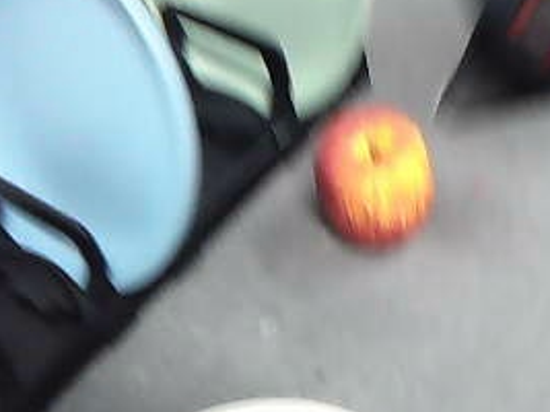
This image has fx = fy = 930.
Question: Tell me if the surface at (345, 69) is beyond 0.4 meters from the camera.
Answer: Yes.

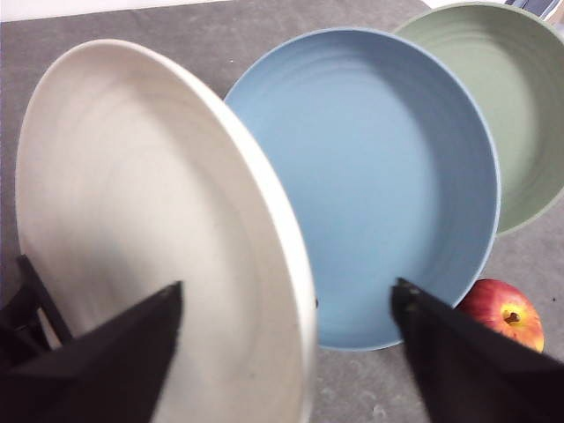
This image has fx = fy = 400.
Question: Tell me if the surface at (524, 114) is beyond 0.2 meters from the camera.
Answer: Yes.

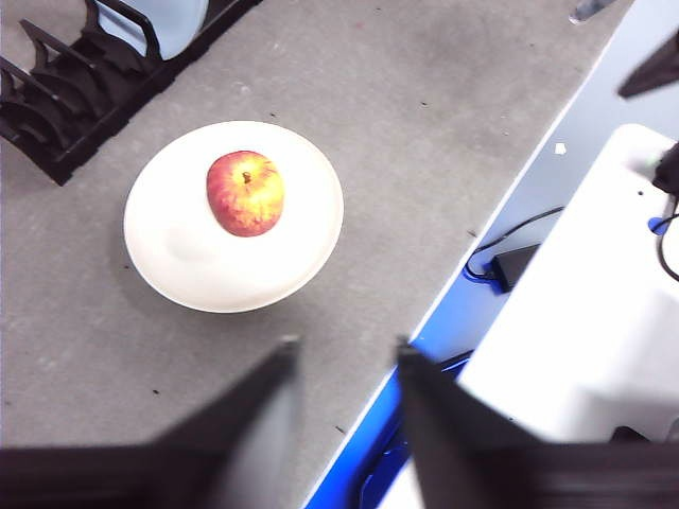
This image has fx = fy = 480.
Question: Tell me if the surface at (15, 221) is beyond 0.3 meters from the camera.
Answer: Yes.

